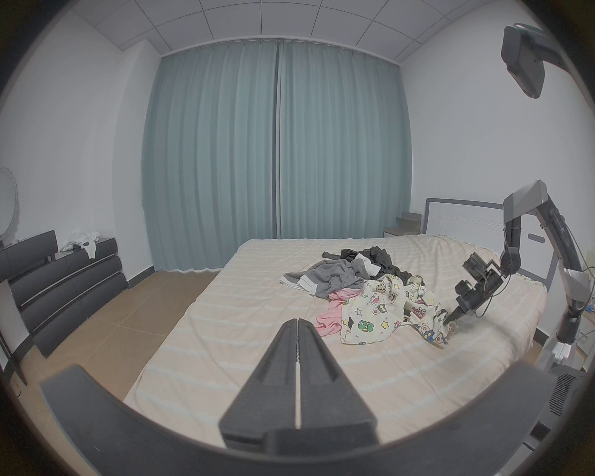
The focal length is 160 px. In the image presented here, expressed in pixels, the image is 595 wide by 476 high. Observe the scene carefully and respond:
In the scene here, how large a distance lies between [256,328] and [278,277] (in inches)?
13.01

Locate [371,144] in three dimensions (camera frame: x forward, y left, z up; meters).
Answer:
(1.591, -0.865, 1.083)

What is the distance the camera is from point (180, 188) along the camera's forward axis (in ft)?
4.76

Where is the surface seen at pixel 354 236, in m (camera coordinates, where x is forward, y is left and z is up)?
(1.823, -0.679, 0.019)

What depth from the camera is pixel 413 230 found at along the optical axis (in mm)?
1712

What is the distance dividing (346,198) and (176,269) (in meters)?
2.18

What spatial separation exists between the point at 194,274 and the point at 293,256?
1359 mm

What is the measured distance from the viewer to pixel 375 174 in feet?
5.51

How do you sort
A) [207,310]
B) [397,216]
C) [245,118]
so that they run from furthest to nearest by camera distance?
[397,216] → [245,118] → [207,310]

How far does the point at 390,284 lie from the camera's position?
0.49m

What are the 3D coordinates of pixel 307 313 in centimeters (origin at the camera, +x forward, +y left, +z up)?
(49.3, -3.6, -24.6)

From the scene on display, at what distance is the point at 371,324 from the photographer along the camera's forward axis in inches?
16.14

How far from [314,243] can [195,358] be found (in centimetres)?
113.5

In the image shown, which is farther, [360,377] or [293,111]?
[293,111]

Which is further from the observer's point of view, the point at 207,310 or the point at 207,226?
the point at 207,226

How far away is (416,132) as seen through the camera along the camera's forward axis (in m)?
1.49

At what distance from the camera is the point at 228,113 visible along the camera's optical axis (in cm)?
132.6

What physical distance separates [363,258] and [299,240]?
33.03 inches

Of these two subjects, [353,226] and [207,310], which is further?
[353,226]

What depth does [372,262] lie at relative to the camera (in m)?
0.73

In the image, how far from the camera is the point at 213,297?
1.887ft

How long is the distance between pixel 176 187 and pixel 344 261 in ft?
5.91

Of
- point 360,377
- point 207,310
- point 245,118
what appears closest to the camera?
point 360,377
